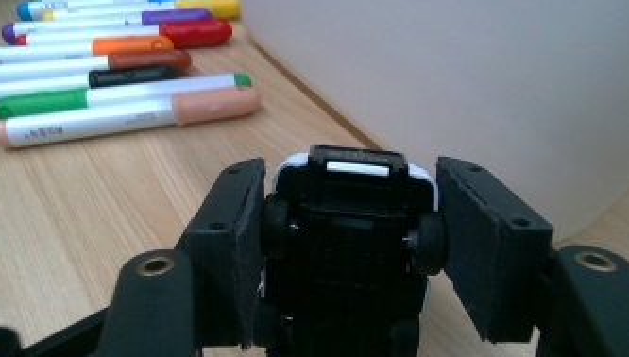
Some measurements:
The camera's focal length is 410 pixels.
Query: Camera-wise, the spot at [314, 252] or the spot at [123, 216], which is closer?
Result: spot at [314, 252]
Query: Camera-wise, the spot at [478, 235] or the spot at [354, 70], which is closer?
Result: spot at [478, 235]
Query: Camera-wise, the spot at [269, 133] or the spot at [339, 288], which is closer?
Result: spot at [339, 288]
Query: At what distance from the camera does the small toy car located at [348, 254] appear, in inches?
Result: 3.7
